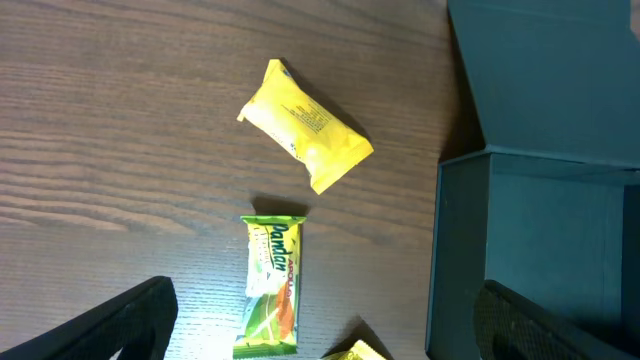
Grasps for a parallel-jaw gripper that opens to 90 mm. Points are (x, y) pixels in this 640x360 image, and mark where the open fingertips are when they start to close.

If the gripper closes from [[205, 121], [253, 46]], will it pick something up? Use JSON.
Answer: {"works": false, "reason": "misses"}

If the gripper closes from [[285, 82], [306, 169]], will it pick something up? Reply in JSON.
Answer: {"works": false, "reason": "too_narrow"}

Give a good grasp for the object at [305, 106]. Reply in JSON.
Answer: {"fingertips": [[273, 156], [325, 102]]}

